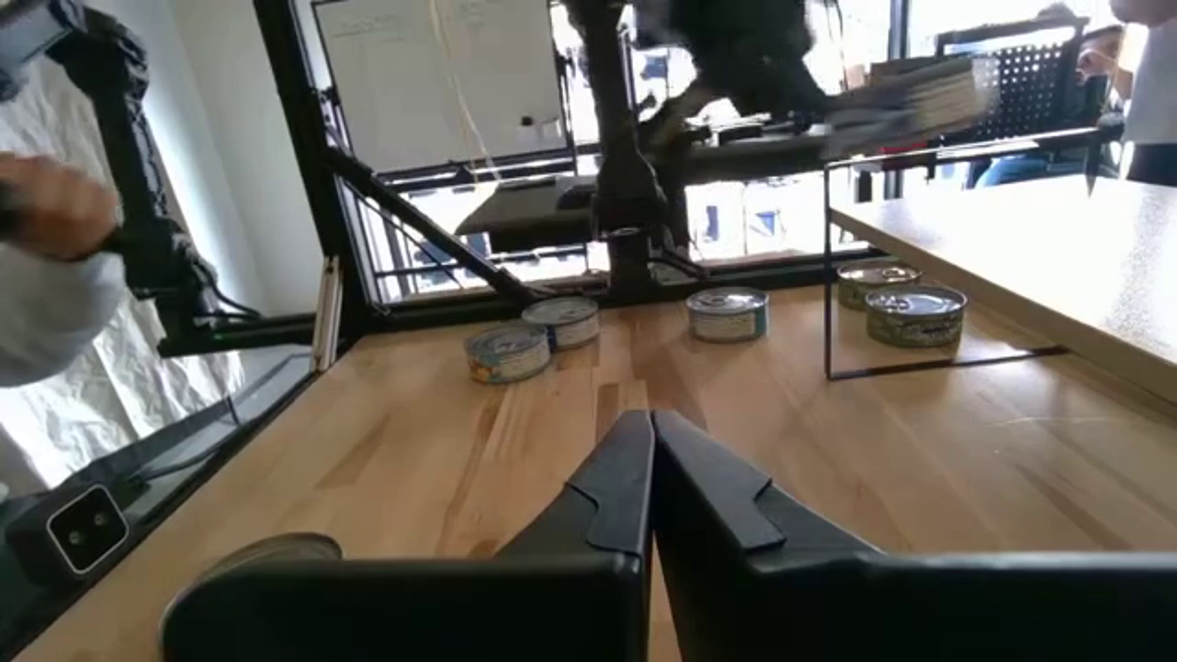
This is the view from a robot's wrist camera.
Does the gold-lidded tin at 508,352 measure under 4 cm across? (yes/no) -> No.
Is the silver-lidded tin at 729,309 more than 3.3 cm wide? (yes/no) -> Yes.
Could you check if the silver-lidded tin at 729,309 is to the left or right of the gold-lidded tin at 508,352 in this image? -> Right.
